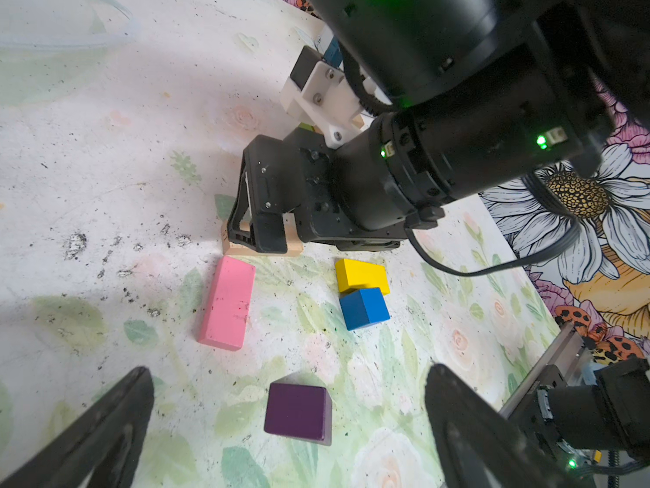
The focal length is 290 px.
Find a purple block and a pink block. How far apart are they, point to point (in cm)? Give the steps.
Purple block: at (297, 418), depth ~ 20.1 cm
Pink block: at (230, 294), depth ~ 21.9 cm
Offset in the image plane ~ 8.9 cm
Depth offset = 21.9 - 20.1 = 1.8 cm
Distance = sqrt(offset in the image plane**2 + depth offset**2) = sqrt(8.9**2 + 1.8**2) = 9.1 cm
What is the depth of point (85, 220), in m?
0.203
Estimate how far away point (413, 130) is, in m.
0.143
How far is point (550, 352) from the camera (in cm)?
48.4
